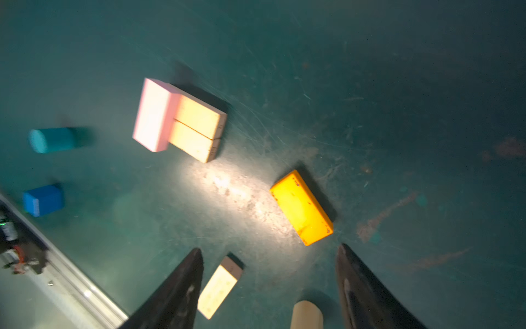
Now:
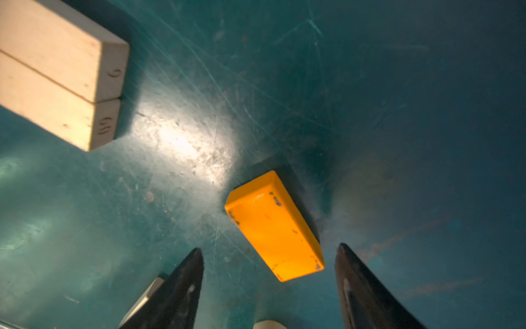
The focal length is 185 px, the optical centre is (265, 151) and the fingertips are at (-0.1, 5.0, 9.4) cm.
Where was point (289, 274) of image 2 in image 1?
[311, 238]
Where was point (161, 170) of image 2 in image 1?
[236, 174]
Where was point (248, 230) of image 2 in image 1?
[283, 205]
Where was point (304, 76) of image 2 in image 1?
[305, 117]
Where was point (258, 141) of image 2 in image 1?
[286, 153]
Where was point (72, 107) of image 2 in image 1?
[203, 142]
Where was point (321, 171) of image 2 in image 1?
[323, 168]
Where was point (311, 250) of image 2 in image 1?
[321, 217]
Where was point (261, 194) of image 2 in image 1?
[287, 179]
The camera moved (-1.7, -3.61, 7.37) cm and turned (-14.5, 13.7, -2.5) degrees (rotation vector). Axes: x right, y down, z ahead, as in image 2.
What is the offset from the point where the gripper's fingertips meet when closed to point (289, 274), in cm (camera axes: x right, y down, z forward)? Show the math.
Match in image 1: (311, 238)
Lens distortion: small
Without the rotation = (311, 238) rotated by (14.5, -13.7, 2.5) degrees = (261, 185)
Parallax in y = 185 - 274 = -89 px
Pixels from centre = 185 - 151 = 34 px
Depth = (focal length * move down - pixels from centre * move ahead) / parallax = (185 * (-3.61) - 34 * 7.37) / (-89) = (-667.85 - 250.58) / (-89) = -918.43 / (-89) = 10.3 cm
Right of the camera ~ 1.4 cm
Down from the camera ~ 6.4 cm
Offset = (right, down, depth) - fingertips = (1.4, 6.4, 10.3) - (-0.1, 5.0, 9.4) = (1.5, 1.4, 0.9) cm
Between the fingers? maybe
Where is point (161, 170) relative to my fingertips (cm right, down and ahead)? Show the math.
Match in image 1: (236, 174)
Lens distortion: small
Without the rotation = (236, 174) rotated by (14.5, -13.7, 2.5) degrees = (188, 124)
Parallax in y = 124 - 170 = -46 px
Pixels from centre = 124 - 151 = -27 px
Depth = (focal length * move down - pixels from centre * move ahead) / parallax = (185 * (-3.61) - (-27) * 7.37) / (-46) = (-667.85 - (-198.99)) / (-46) = -468.86 / (-46) = 10.2 cm
Right of the camera = (x - centre x) * depth / focal length = (161 - 265) * 10.2 / 185 = -5.7 cm
Down from the camera = (y - centre y) * depth / focal length = (170 - 151) * 10.2 / 185 = 1.0 cm
Offset = (right, down, depth) - fingertips = (-5.7, 1.0, 10.2) - (-0.1, 5.0, 9.4) = (-5.6, -4.0, 0.8) cm
Between the fingers? no
